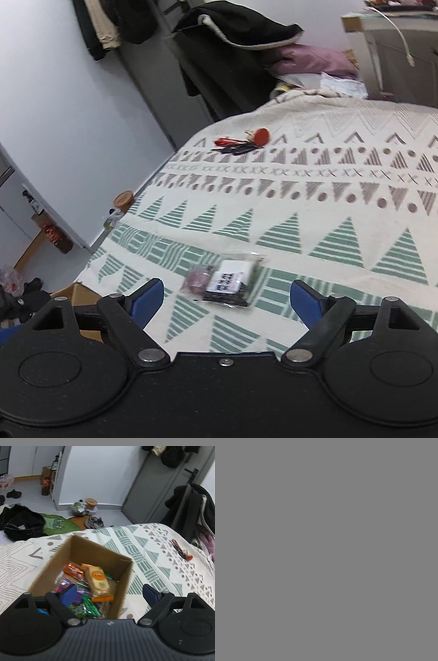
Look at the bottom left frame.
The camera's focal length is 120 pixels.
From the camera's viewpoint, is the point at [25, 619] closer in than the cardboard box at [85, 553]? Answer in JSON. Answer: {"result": true}
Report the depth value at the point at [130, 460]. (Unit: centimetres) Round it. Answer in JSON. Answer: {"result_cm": 110}
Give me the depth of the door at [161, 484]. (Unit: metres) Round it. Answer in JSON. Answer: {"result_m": 1.11}
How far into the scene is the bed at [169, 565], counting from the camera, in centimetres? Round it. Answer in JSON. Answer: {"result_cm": 45}
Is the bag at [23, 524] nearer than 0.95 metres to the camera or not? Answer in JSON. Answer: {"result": true}
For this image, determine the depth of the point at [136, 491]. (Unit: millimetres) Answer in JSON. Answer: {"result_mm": 1406}
